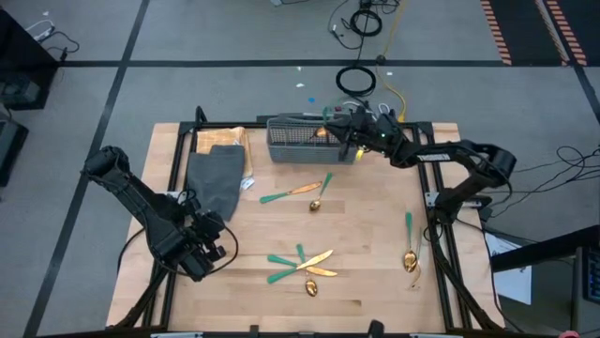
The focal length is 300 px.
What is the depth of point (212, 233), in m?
0.779
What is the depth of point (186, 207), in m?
0.822
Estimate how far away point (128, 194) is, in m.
0.649
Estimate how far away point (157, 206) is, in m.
0.881
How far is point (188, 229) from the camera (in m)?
0.766
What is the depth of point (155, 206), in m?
0.876
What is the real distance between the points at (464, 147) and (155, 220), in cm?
72.9
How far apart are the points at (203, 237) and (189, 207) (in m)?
0.096
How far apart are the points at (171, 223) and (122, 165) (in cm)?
18.0
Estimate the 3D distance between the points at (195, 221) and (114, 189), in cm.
23.5
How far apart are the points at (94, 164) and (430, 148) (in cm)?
82.3
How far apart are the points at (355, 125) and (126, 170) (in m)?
0.595
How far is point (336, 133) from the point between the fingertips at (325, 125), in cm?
4.3
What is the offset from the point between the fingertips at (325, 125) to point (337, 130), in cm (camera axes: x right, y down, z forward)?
3.2, 2.1, -2.8
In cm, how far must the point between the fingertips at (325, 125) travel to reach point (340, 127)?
4.9
